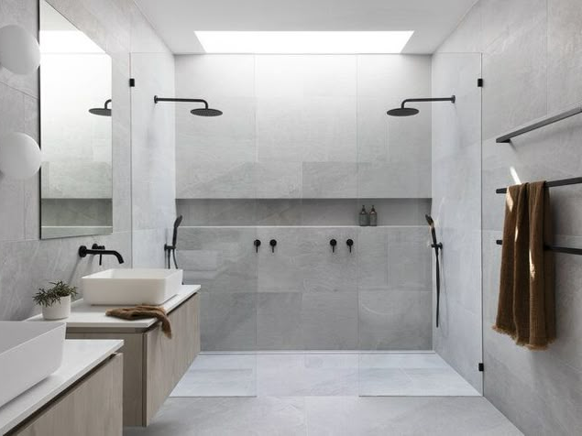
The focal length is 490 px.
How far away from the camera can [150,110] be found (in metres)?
3.39

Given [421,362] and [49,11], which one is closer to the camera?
[49,11]

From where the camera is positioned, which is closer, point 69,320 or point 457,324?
point 69,320

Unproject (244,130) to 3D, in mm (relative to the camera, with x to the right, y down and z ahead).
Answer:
(-322, -602, 3390)

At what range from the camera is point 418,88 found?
11.0 ft

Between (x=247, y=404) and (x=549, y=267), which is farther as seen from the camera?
(x=247, y=404)

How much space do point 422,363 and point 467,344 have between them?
0.35 meters

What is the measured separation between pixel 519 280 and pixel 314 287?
1.33 metres

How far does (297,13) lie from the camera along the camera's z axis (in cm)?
356

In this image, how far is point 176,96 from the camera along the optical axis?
340 centimetres

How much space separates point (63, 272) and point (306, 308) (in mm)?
1571

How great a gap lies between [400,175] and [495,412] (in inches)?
63.9

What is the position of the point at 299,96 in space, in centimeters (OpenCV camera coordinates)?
(6, -86, 349)

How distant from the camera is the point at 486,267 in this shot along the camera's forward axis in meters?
3.26

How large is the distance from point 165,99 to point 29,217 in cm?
152

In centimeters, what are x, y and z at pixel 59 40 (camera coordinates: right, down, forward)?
(-113, -86, 240)

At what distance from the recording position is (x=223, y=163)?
334 cm

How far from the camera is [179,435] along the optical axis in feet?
9.08

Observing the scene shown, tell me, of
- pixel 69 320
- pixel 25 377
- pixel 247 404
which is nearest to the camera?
pixel 25 377

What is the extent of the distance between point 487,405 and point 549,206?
4.94 feet

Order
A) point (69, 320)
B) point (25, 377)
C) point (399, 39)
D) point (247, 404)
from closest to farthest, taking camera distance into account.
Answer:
point (25, 377), point (69, 320), point (247, 404), point (399, 39)

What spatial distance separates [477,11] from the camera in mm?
3399

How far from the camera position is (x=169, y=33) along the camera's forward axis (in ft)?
12.4
